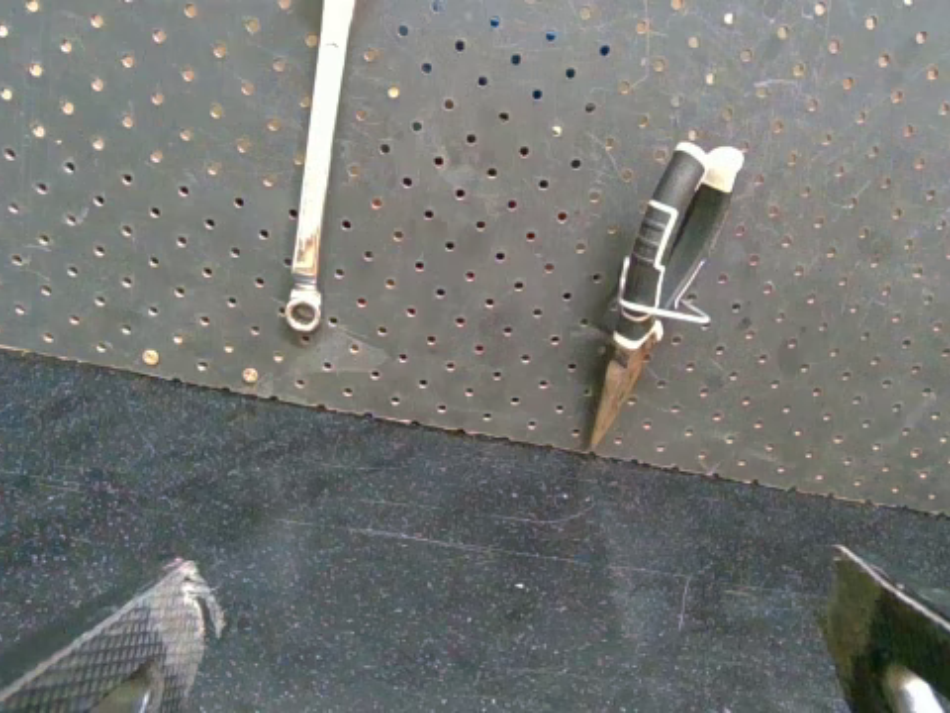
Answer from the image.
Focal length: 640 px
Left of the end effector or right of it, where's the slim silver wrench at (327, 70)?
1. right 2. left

2

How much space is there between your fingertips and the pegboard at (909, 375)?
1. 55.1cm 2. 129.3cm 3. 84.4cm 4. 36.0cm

4

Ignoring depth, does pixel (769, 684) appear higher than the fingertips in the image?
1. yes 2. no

2

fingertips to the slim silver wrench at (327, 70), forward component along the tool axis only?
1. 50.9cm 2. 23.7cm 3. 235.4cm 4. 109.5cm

2

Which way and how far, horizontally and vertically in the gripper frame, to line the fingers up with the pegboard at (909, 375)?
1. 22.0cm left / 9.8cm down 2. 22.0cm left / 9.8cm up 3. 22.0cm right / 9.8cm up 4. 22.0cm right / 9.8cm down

4

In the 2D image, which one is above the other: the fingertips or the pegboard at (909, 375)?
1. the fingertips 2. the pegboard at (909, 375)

2

